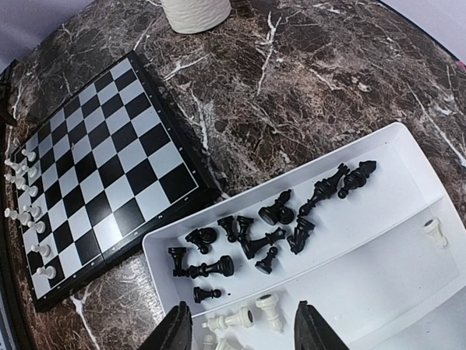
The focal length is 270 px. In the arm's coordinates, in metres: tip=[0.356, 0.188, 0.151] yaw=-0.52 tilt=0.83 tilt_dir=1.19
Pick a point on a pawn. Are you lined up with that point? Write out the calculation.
Pawn: at (263, 266)
Where the gripper would land if lowered straight down: (266, 298)
Gap right in the picture ≈ -0.002 m
Gap up in the picture ≈ 0.028 m
Picture right, in the arm's axes = (cos(yaw), sin(yaw)) = (cos(-0.52), sin(-0.52)) = (0.868, -0.497)
Picture up, in the arm's axes = (-sin(yaw), cos(yaw)) = (0.497, 0.868)
Move = gap right * picture right + gap up * picture up = -0.002 * (0.868, -0.497) + 0.028 * (0.497, 0.868) = (0.012, 0.025) m
Goal = tip + move = (0.356, 0.188) + (0.012, 0.025) = (0.368, 0.213) m
Distance to move = sqrt(0.012^2 + 0.025^2) = 0.028 m
Lined up (within 0.02 m)? 0.028 >= 0.02, so no
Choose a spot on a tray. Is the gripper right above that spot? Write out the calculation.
Tray: at (407, 301)
Where the gripper would land if lowered straight down: (266, 298)
Gap right in the picture ≈ 0.129 m
Gap up in the picture ≈ -0.015 m
Picture right, in the arm's axes = (cos(yaw), sin(yaw)) = (cos(-0.52), sin(-0.52)) = (0.868, -0.497)
Picture up, in the arm's axes = (-sin(yaw), cos(yaw)) = (0.497, 0.868)
Move = gap right * picture right + gap up * picture up = 0.129 * (0.868, -0.497) + (-0.015) * (0.497, 0.868) = (0.105, -0.077) m
Goal = tip + move = (0.356, 0.188) + (0.105, -0.077) = (0.461, 0.111) m
Distance to move = sqrt(0.105^2 + (-0.077)^2) = 0.130 m
Lined up (within 0.02 m)? 0.130 >= 0.02, so no
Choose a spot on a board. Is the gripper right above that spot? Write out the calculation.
Board: at (120, 174)
Where the gripper would land if lowered straight down: (266, 298)
Gap right in the picture ≈ -0.158 m
Gap up in the picture ≈ 0.124 m
Picture right, in the arm's axes = (cos(yaw), sin(yaw)) = (cos(-0.52), sin(-0.52)) = (0.868, -0.497)
Picture up, in the arm's axes = (-sin(yaw), cos(yaw)) = (0.497, 0.868)
Move = gap right * picture right + gap up * picture up = -0.158 * (0.868, -0.497) + 0.124 * (0.497, 0.868) = (-0.076, 0.186) m
Goal = tip + move = (0.356, 0.188) + (-0.076, 0.186) = (0.280, 0.374) m
Distance to move = sqrt((-0.076)^2 + 0.186^2) = 0.201 m
Lined up (within 0.02 m)? 0.201 >= 0.02, so no
